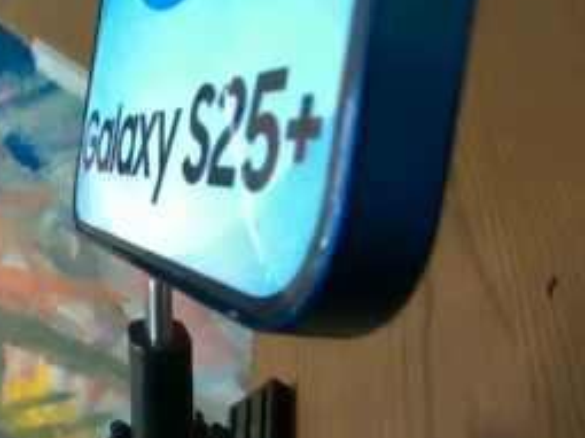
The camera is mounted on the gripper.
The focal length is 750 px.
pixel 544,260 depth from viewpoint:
0.508 m.
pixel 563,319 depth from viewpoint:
0.467 m.
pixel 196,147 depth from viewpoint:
0.065 m.
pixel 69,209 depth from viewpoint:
1.009 m.
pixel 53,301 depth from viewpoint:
1.113 m.
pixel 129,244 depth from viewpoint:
0.078 m.
